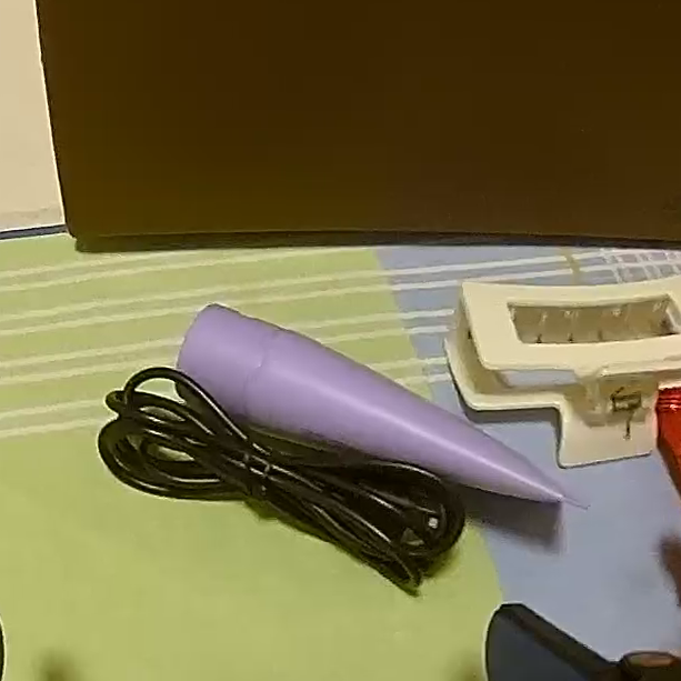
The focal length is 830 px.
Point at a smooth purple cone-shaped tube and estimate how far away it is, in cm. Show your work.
Location: (264, 376)
Endpoints: (183, 345), (548, 480)
Size in the image = √((548 - 183)² + (480 - 345)²) = 389 px
Actual size ≈ 9.9 cm
Depth = focal length × actual size / size in the image = 830 × 9.9 / 389 = 21.1 cm
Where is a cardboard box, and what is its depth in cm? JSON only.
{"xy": [313, 10], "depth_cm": 18.4}
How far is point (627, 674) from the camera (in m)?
0.098
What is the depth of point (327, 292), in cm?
25.9
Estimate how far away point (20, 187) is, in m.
0.270
